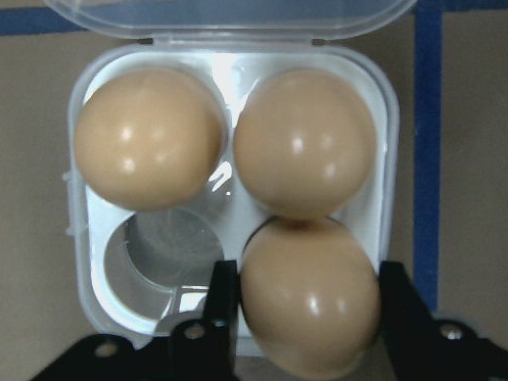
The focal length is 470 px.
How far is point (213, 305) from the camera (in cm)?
12.3
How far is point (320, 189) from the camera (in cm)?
12.5
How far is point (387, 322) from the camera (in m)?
0.127
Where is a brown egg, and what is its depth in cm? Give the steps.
Pixel: (148, 131)
Endpoints: (74, 138), (222, 138)
Span in pixels = 222 - 74 = 148 px
Real span ≈ 4.1 cm
Distance from the camera = focal length × real span / span in pixels = 470 × 4.1 / 148 = 13.0 cm
